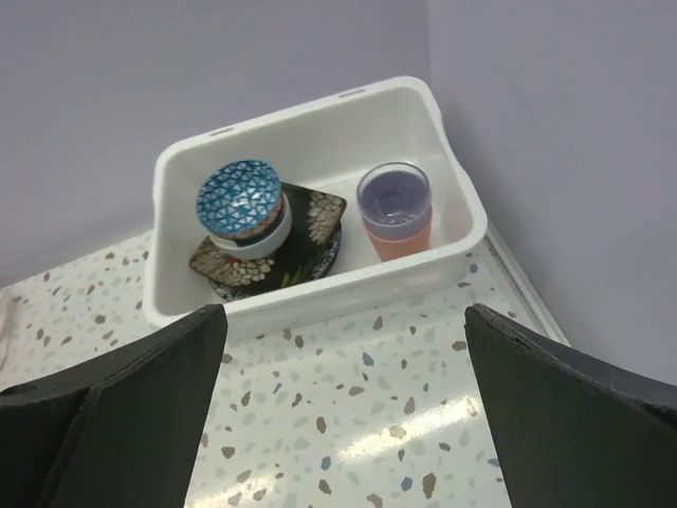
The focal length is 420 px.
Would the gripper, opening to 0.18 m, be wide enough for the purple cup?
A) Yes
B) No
A) Yes

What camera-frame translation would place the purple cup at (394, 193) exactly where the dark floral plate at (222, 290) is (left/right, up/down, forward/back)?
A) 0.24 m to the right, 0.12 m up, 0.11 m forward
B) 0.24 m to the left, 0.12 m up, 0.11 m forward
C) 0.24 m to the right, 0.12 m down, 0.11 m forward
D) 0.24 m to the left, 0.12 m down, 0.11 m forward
D) 0.24 m to the left, 0.12 m down, 0.11 m forward

